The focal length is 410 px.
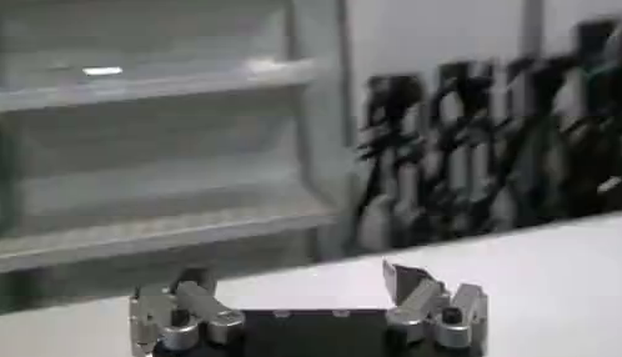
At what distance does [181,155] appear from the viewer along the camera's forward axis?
132.0 centimetres

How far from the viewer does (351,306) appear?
488mm

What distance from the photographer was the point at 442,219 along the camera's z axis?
129.0cm

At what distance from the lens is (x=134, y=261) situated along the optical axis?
1.30 meters

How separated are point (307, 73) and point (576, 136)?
93.9 centimetres

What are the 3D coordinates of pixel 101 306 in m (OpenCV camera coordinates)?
(-0.275, 0.168, 0.522)

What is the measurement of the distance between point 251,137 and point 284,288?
34.89 inches

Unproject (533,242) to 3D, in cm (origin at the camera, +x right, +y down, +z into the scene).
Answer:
(32.9, 9.5, 63.9)

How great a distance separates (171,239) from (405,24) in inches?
48.09

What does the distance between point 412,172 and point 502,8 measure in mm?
1035

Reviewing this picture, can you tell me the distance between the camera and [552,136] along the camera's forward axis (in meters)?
1.39

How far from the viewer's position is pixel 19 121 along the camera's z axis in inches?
46.23

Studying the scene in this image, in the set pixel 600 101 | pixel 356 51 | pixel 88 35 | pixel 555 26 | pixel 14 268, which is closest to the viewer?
pixel 14 268

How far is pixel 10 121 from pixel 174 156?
0.49 m

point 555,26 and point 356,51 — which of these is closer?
point 356,51

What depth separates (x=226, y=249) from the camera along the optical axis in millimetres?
1375

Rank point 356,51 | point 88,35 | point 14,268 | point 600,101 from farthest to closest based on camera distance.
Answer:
1. point 356,51
2. point 600,101
3. point 88,35
4. point 14,268

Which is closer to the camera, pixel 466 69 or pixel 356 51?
pixel 466 69

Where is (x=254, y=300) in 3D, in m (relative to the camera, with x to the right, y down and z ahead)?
(-0.072, 0.153, 0.517)

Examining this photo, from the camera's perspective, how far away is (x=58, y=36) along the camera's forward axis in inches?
46.28

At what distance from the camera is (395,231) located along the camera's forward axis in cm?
124.6

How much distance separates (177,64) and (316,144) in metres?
0.52

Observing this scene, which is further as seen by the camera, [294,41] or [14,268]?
[294,41]
